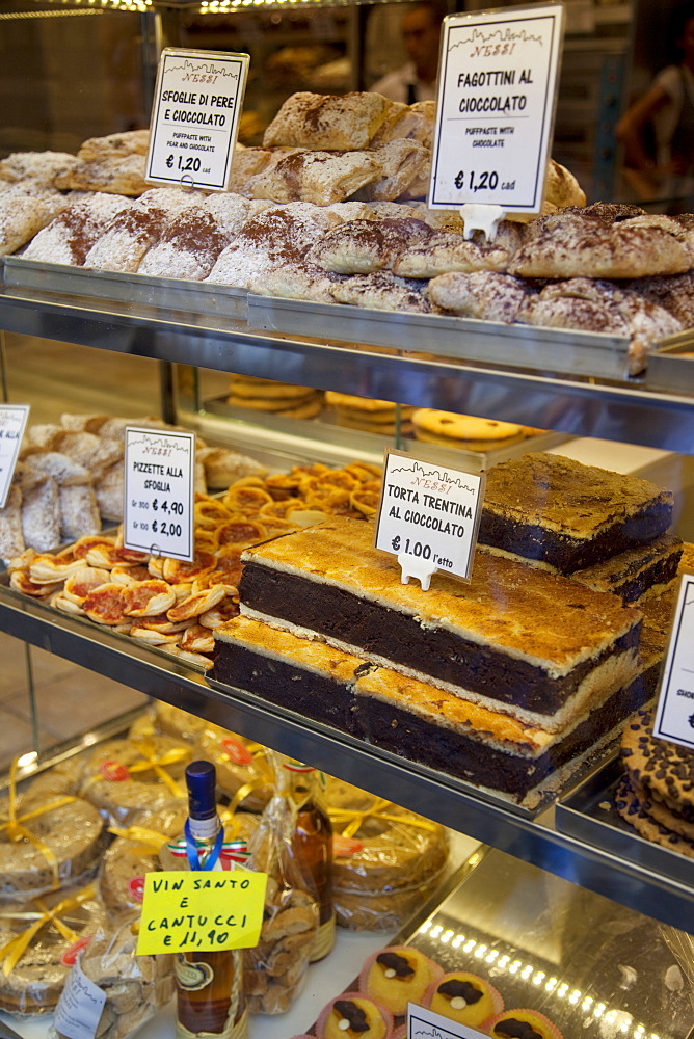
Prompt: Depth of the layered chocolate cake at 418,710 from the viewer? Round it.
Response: The depth is 1.2 m.

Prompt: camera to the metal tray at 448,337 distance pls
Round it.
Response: Estimated at 1.1 m.

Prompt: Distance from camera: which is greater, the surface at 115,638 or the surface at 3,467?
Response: The surface at 3,467 lies farther out.

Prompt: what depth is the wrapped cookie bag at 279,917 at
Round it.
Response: The camera is 1.5 m from the wrapped cookie bag at 279,917.

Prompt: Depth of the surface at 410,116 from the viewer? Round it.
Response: That's 1.4 m.

